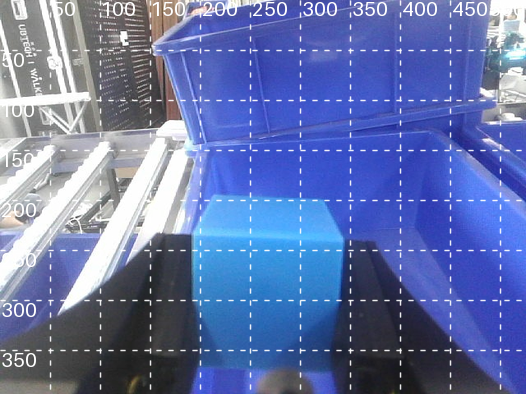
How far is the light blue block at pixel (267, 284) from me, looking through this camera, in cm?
That's 9.9 cm.
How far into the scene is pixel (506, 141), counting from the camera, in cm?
The camera is 60.5 cm from pixel (506, 141).
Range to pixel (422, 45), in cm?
It's roughly 55.9 cm from the lens.
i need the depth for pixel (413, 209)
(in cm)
Its depth is about 63.0 cm.
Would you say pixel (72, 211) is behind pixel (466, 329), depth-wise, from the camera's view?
yes
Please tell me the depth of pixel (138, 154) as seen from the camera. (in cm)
106.9 cm from the camera.
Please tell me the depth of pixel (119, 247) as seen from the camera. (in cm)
Somewhere near 68.7 cm.
